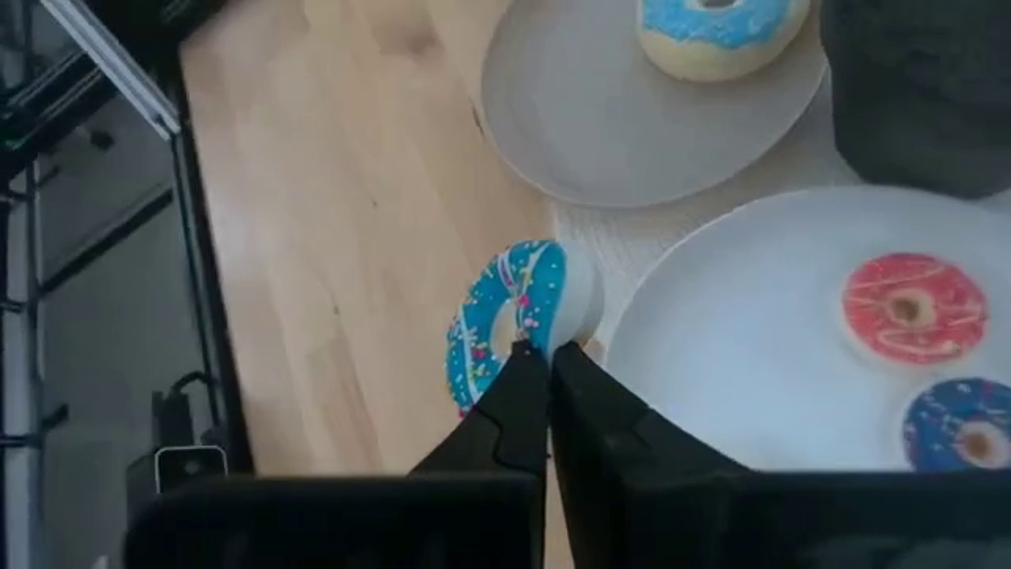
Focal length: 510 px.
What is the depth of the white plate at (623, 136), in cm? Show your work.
Physical size ≈ 17.3 cm
Edges: (482, 103), (808, 103)
Apparent size = 808 − 482 = 326 px
Depth = focal length × physical size / apparent size = 510 × 17.3 / 326 = 27.1 cm
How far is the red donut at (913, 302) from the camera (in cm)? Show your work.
Physical size ≈ 4.4 cm
Edges: (914, 253), (914, 362)
Apparent size = 362 − 253 = 109 px
Depth = focal length × physical size / apparent size = 510 × 4.4 / 109 = 20.6 cm
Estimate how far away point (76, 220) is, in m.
0.487
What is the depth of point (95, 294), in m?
0.443
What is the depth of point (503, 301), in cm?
12.1
